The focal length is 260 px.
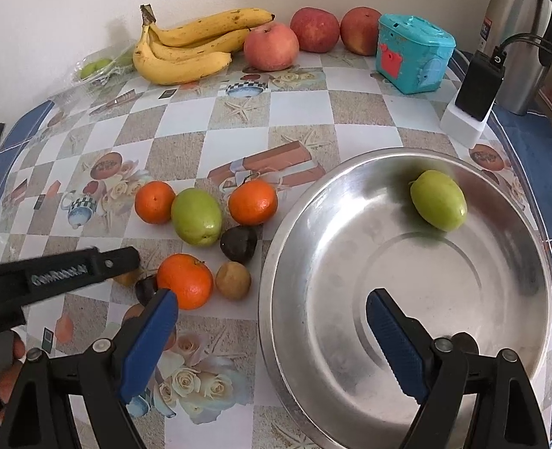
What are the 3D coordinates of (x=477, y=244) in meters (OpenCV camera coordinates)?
(0.171, 0.018, 0.174)

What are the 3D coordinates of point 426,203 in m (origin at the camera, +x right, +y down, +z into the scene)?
(0.112, -0.015, 0.171)

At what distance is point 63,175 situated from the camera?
0.269 metres

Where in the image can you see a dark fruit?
(238, 244)

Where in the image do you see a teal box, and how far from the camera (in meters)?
(413,55), 0.212 meters

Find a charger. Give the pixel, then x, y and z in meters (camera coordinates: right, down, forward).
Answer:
[473, 97], at (0.200, -0.126, 0.186)

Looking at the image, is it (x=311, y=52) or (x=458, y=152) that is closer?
(x=458, y=152)

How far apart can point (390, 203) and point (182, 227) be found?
0.161 meters

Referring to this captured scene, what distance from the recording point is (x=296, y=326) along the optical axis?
0.157 m

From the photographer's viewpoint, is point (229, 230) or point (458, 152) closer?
point (229, 230)

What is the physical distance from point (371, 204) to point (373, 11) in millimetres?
304

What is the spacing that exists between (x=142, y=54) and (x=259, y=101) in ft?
0.711

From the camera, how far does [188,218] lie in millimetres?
178

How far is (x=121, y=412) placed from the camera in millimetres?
45

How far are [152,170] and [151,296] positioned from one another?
0.454 ft

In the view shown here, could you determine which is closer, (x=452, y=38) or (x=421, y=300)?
(x=421, y=300)

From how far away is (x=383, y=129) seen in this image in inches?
9.32

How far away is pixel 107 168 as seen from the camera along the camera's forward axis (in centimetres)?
25.9

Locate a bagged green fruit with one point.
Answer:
(94, 69)

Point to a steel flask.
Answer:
[528, 25]

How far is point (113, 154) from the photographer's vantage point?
0.266 meters

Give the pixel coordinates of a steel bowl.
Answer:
[500, 311]

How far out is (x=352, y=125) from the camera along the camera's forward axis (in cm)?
24.2
